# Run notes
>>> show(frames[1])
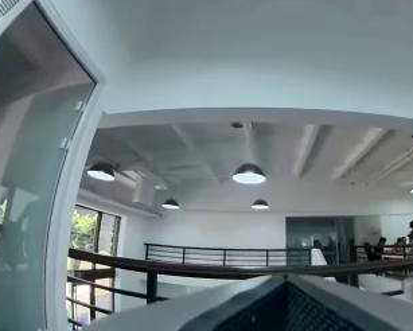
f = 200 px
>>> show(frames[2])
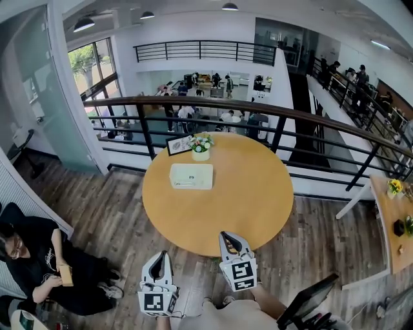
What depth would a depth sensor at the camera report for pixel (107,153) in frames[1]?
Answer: It's roughly 16 ft from the lens.
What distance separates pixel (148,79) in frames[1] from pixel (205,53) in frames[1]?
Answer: Around 2 ft.
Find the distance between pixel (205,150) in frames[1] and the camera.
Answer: 16 ft from the camera.
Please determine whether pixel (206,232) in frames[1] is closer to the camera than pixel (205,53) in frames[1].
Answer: no
